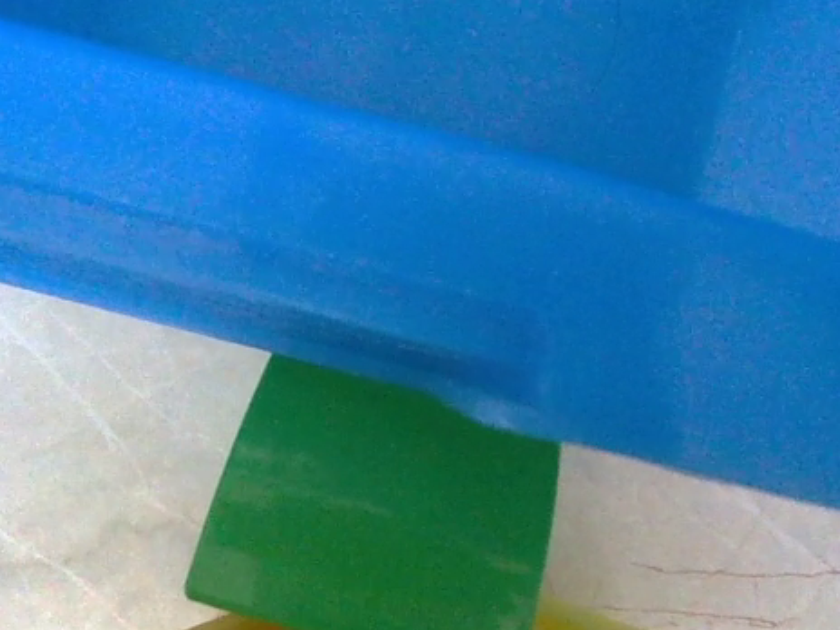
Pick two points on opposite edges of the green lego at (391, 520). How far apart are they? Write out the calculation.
Actual span ≈ 3.1 cm
Edge pixels: (224, 472), (542, 565)
Span in pixels = √((542 - 224)² + (565 - 472)²) = 331 px
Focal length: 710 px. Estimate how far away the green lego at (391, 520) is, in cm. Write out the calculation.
Depth = focal length × actual span / span in pixels = 710 × 3.1 / 331 = 6.6 cm
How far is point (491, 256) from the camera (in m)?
0.041
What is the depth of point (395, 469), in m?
0.067
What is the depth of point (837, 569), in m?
0.097
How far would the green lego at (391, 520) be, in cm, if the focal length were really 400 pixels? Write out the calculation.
Depth = focal length × actual span / span in pixels = 400 × 3.1 / 331 = 3.7 cm
